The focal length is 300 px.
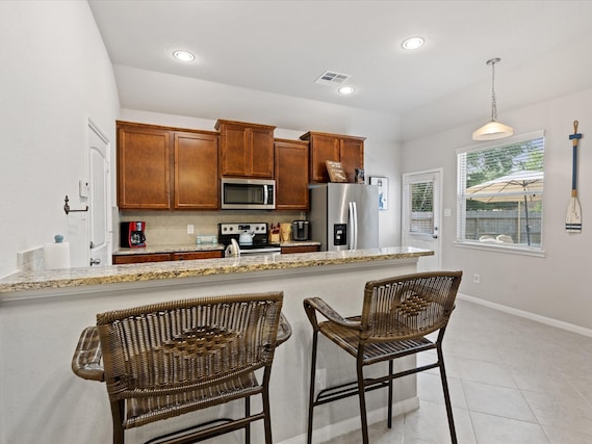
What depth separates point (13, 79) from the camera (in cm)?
124

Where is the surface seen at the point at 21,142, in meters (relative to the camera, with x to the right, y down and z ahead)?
(-1.17, -0.34, 1.30)

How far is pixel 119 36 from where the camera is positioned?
282cm

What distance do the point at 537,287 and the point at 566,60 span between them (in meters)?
2.53

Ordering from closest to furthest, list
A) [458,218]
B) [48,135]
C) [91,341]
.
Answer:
[91,341] → [48,135] → [458,218]

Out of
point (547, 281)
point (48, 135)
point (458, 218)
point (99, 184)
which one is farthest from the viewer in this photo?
point (458, 218)

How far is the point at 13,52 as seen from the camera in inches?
48.9

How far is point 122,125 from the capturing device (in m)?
3.59

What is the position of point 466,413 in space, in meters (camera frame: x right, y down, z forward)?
(1.14, 1.28, 1.94)

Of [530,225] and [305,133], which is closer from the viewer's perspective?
[530,225]

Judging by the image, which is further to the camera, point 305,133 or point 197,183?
point 305,133

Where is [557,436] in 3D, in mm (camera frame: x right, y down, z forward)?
(1556, 1276, 1718)

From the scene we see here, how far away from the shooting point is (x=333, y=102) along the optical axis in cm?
444

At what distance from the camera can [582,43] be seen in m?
2.76

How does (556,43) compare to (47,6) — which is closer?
(47,6)

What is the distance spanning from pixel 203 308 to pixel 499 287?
4391 millimetres

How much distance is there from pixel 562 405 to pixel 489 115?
346 cm

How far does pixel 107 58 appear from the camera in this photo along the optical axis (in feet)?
10.0

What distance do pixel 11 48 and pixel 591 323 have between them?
5.03 metres

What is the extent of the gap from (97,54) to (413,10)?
2.70 meters

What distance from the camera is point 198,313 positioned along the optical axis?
875 mm

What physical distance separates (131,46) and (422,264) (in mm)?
5152

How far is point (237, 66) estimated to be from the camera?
3.36 m
